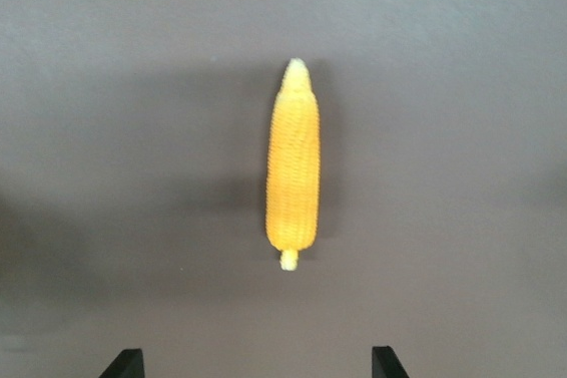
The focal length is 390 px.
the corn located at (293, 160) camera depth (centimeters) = 34.6
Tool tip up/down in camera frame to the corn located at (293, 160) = up
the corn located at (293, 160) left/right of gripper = right
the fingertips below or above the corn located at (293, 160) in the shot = below
